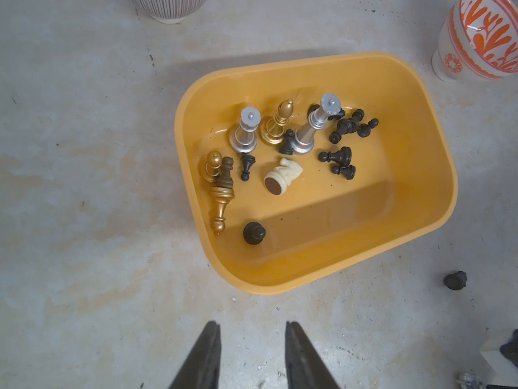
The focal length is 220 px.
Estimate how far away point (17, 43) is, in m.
0.200
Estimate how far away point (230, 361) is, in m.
0.197
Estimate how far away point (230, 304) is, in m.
0.205
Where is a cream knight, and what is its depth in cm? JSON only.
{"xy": [283, 175], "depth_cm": 21.6}
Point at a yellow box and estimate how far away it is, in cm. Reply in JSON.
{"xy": [416, 235], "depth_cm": 18.5}
